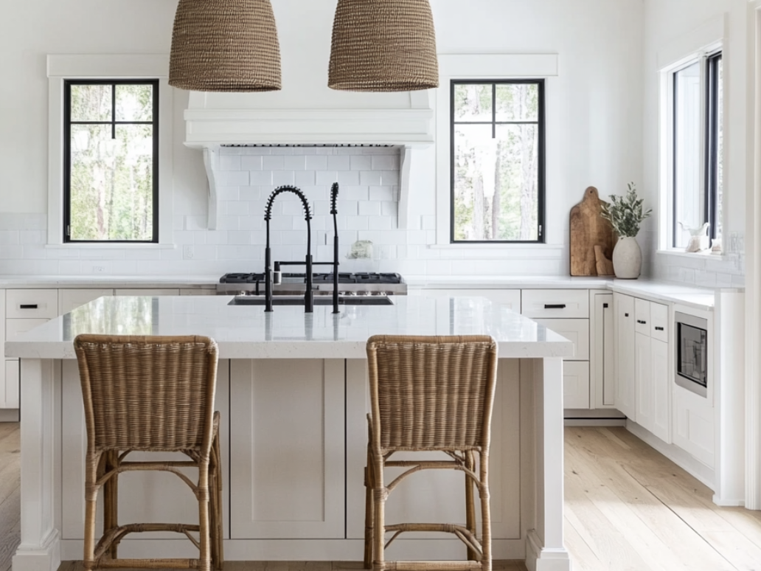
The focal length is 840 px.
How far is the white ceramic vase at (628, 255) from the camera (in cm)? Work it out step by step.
Opposite edges: (627, 236), (627, 279)
Physical span ~ 27.9 cm
Apparent span = 279 - 236 = 43 px
Distance from the camera = focal length * physical span / apparent span = 840 * 27.9 / 43 = 545.0 cm
